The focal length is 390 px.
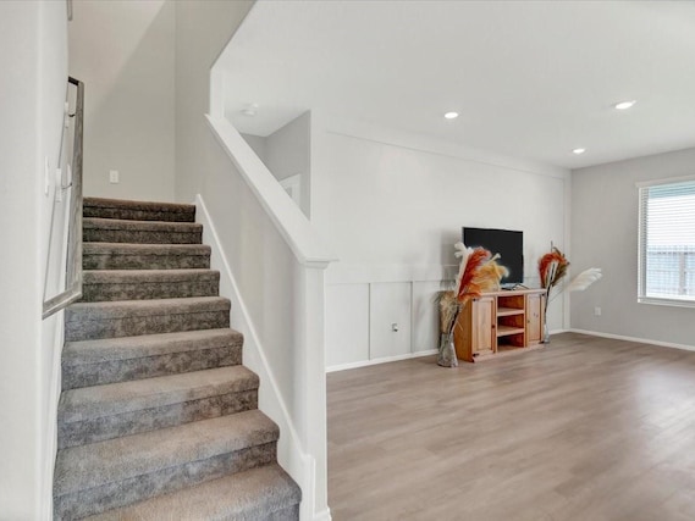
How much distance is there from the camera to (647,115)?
13.6 ft

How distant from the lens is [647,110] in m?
4.01

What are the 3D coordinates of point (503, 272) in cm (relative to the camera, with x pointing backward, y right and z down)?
(-496, 194, 15)

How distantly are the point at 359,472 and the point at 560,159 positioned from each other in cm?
568

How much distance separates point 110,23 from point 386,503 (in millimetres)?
4785

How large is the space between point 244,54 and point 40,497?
2820mm

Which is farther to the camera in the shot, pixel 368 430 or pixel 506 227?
pixel 506 227

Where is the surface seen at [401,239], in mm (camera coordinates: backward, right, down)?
(-4762, 642, -251)

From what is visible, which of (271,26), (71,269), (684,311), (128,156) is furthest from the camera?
(684,311)

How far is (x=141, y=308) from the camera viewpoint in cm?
219

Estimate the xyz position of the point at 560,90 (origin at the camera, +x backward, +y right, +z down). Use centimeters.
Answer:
(-354, 188, -151)

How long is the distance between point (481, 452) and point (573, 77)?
9.81 feet

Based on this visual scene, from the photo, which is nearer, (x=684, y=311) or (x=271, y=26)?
(x=271, y=26)

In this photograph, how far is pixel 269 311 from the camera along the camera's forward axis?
6.65 ft

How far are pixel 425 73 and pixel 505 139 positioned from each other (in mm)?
2313

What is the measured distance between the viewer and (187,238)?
9.99 ft

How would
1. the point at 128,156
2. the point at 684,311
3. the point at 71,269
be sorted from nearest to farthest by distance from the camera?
the point at 71,269
the point at 128,156
the point at 684,311

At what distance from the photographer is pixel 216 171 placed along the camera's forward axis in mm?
2904

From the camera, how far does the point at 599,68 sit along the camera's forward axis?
311 centimetres

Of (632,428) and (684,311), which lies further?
(684,311)

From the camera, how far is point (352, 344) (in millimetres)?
4366

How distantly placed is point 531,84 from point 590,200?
3901mm

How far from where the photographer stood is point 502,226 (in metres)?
5.79
